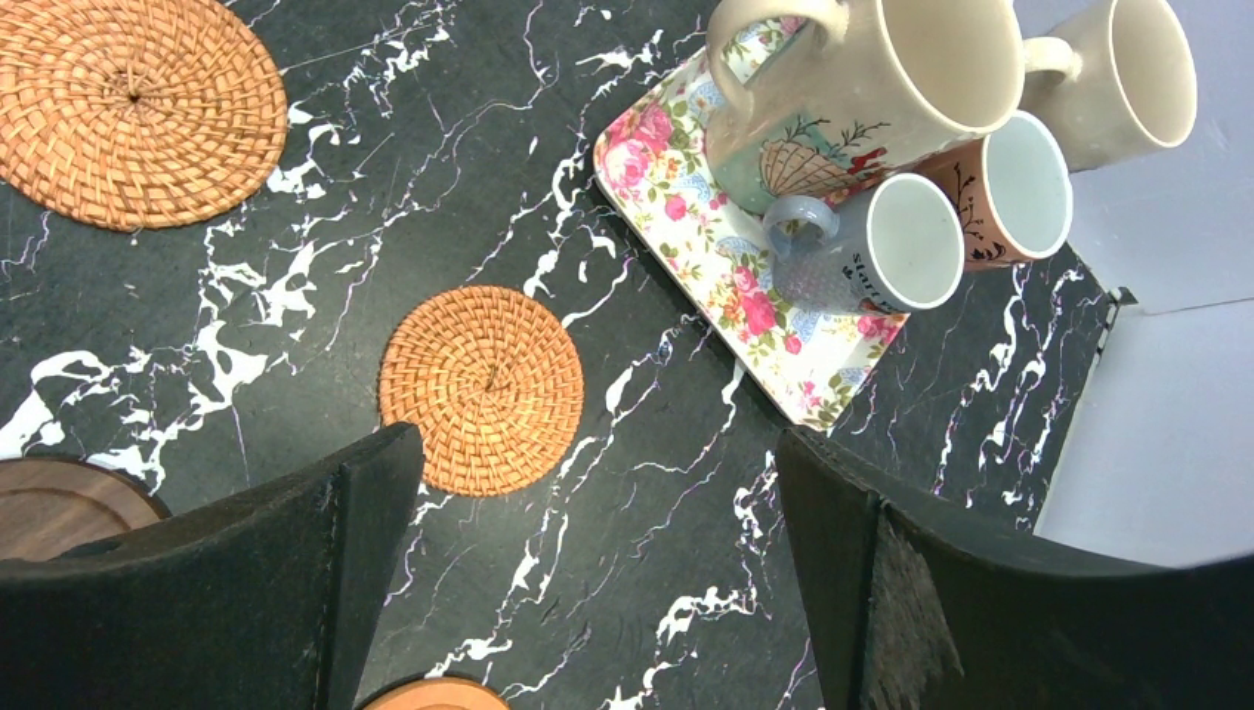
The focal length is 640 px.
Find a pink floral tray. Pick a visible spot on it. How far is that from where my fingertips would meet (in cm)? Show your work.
Where the fingertips would meet: pixel (594, 437), depth ≈ 14.9 cm
Pink floral tray: pixel (808, 354), depth ≈ 39.5 cm
Forward = object depth − fingertip depth = 39.5 − 14.9 = 24.6 cm
Right of the fingertips ≈ 11.9 cm
Down from the fingertips ≈ -2.2 cm
Distance = √(forward² + right² + down²) = √(24.6² + 11.9² + (-2.2)²) = 27.4 cm
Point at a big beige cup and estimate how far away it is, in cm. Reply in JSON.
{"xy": [1112, 96], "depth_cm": 33.0}
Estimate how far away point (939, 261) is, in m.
0.336
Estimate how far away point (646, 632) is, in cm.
33.1
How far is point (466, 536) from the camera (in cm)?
29.5
